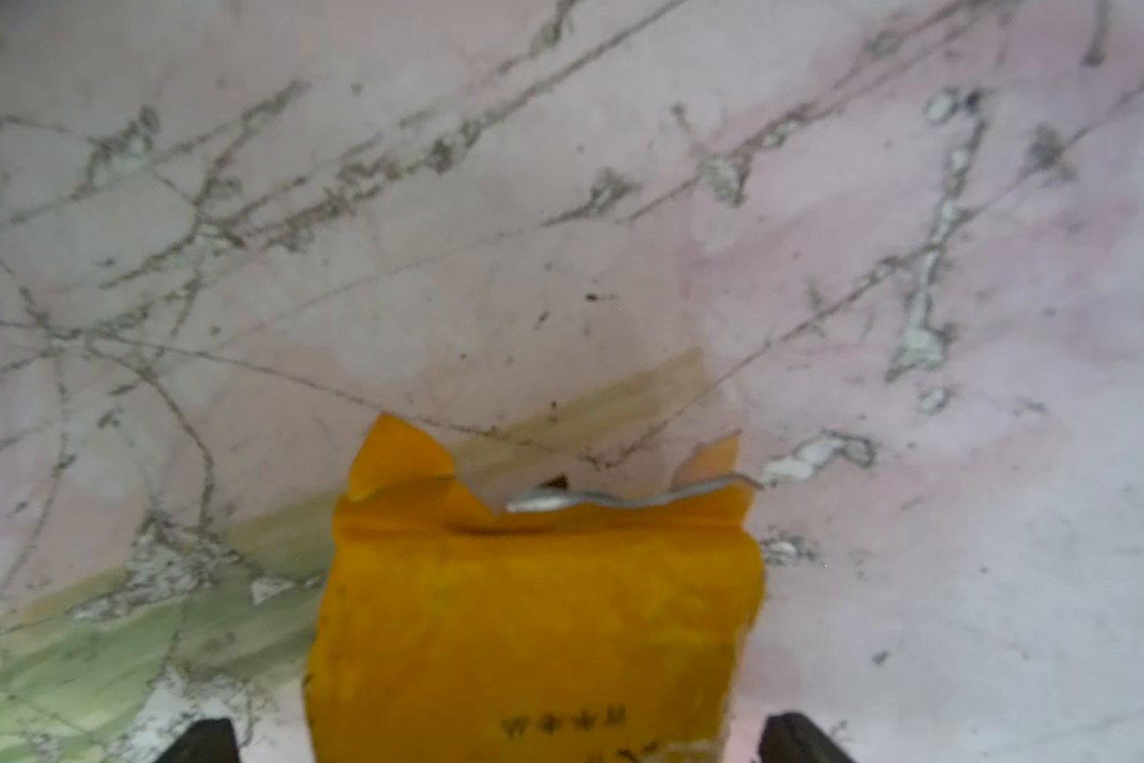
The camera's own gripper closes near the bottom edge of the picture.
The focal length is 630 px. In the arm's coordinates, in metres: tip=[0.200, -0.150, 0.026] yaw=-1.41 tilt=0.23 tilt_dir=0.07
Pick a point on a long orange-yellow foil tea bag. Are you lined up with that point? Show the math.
Long orange-yellow foil tea bag: at (525, 655)
Where the gripper would land: (498, 752)
Offset right in the picture ≈ 0.003 m
Offset up in the picture ≈ 0.026 m
Picture right, in the arm's axes = (cos(yaw), sin(yaw)) = (cos(-1.41), sin(-1.41)) = (0.160, -0.987)
Picture up, in the arm's axes = (-sin(yaw), cos(yaw)) = (0.987, 0.160)
Move = offset right × picture right + offset up × picture up = 0.003 × (0.160, -0.987) + 0.026 × (0.987, 0.160) = (0.026, 0.001) m
Goal = tip + move = (0.200, -0.150) + (0.026, 0.001) = (0.226, -0.149) m
Distance to move = √(0.026² + 0.001²) = 0.026 m
Lined up (within 0.02 m)? 0.026 ≥ 0.02, so no
